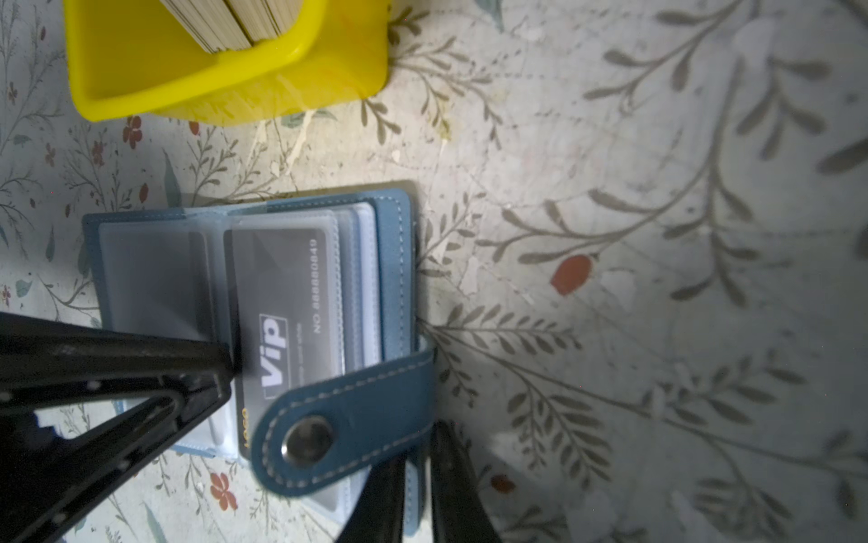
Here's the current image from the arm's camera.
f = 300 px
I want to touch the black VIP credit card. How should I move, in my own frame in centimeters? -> left 4.5, up 4.5, forward 2.4
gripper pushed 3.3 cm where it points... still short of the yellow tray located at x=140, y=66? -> yes
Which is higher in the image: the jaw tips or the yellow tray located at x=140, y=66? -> the yellow tray located at x=140, y=66
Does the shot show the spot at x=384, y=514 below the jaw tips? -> yes
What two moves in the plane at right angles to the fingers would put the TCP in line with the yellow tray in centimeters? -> left 9.2, up 9.8
